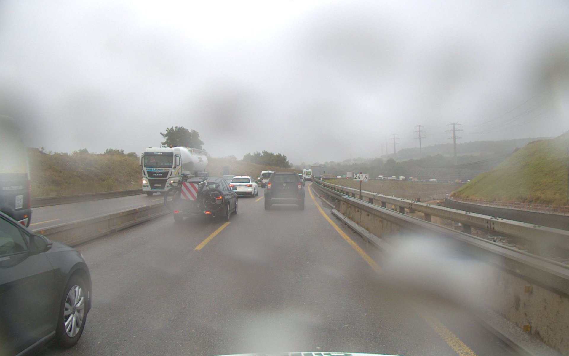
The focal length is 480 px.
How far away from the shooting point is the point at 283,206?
20508 millimetres

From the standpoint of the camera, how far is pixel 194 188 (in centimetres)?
1426

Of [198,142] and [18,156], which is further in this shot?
[198,142]

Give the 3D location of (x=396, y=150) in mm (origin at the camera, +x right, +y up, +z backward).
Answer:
(3735, 808, -16606)

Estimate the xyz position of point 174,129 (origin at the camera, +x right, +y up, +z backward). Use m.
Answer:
(-3.39, 1.28, -14.13)

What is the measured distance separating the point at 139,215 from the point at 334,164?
6.86m

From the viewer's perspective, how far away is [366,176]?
55.3 feet

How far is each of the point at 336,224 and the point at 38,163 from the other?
338 inches

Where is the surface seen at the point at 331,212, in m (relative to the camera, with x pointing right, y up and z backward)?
(1.49, -1.25, -16.86)

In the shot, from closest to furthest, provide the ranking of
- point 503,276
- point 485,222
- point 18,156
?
point 503,276 → point 485,222 → point 18,156

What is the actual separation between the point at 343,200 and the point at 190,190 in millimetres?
5540

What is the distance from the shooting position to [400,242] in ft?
27.9

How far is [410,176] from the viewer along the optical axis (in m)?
16.6

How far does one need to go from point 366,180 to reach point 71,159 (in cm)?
4301

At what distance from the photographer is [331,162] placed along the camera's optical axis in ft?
55.8

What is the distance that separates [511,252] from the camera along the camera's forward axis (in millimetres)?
4523

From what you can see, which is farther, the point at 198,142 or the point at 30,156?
the point at 198,142

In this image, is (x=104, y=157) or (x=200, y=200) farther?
(x=104, y=157)

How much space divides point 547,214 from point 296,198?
71.4m

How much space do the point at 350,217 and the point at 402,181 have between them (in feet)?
10.3

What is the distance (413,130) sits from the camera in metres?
16.4

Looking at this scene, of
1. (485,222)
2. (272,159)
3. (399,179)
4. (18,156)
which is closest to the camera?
(485,222)

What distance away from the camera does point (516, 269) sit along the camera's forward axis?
14.1 ft
